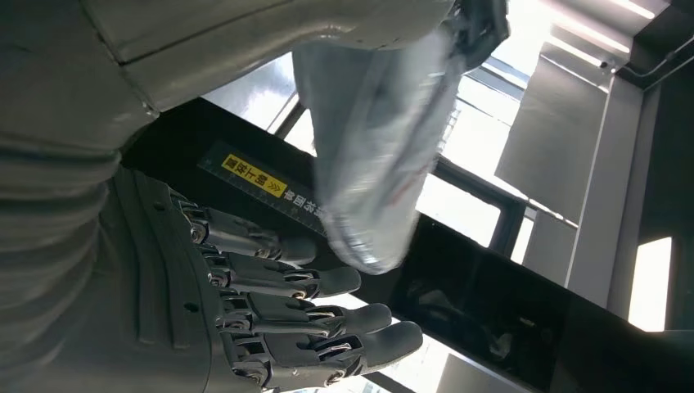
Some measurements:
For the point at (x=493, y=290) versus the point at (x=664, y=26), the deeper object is the point at (x=664, y=26).
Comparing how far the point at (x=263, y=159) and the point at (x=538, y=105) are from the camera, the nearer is the point at (x=263, y=159).
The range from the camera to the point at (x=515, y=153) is 8.6 feet.
